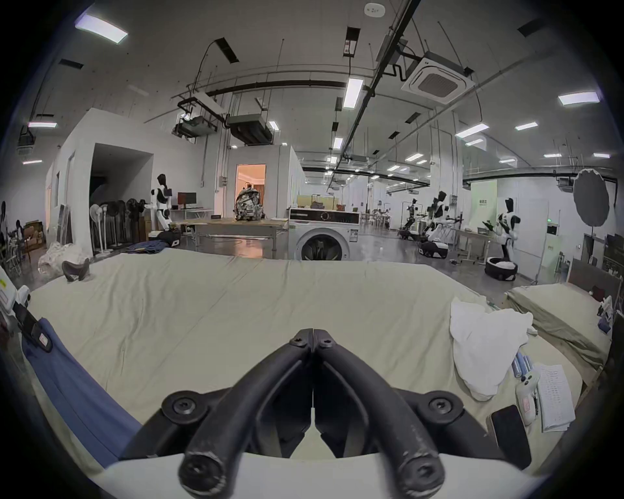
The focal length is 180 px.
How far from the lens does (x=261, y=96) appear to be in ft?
16.80

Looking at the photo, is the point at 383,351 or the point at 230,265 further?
the point at 230,265

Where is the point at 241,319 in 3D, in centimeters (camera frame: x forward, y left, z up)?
(44.1, 18.4, -18.4)

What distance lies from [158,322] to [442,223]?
471.1 centimetres

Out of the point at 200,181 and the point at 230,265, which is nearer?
the point at 230,265

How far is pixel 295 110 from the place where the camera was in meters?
6.46

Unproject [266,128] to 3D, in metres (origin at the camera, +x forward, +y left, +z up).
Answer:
(5.092, 1.475, 3.947)

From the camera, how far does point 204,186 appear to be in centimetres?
539.4

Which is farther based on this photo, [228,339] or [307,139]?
[307,139]

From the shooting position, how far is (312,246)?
5.742 ft

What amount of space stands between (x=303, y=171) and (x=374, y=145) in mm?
3612

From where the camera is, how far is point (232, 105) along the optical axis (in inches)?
183.85

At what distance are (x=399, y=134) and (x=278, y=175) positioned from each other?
6.34 m

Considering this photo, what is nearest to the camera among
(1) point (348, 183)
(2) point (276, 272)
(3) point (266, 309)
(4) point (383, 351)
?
(4) point (383, 351)

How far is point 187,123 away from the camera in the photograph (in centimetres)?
384.0

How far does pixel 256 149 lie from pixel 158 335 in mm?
6931

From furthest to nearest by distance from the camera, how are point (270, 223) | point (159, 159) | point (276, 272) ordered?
point (159, 159) → point (270, 223) → point (276, 272)

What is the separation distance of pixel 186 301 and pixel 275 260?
1.774ft

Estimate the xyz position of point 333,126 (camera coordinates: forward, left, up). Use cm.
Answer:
(714.3, -100.0, 559.7)

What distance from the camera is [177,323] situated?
1.221ft

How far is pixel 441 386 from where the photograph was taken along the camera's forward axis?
227mm

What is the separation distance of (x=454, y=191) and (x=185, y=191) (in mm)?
9079

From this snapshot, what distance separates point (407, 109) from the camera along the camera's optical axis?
17.172 feet
